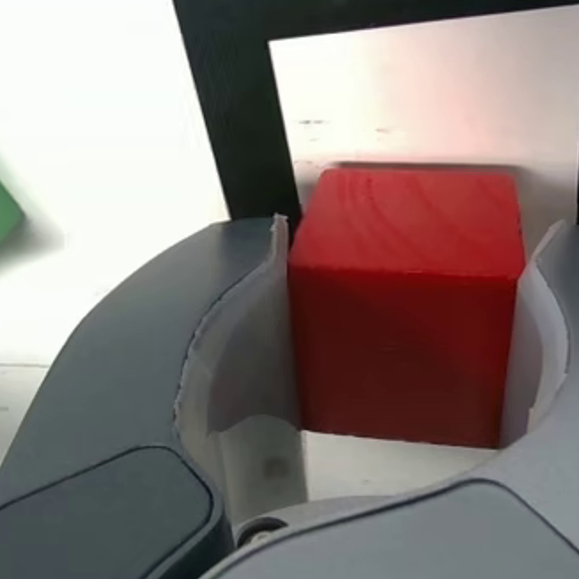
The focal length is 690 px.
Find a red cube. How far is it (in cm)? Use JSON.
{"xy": [406, 257], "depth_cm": 11.4}
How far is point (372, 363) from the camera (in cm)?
12.0
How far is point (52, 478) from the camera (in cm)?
7.3
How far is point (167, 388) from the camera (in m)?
0.083
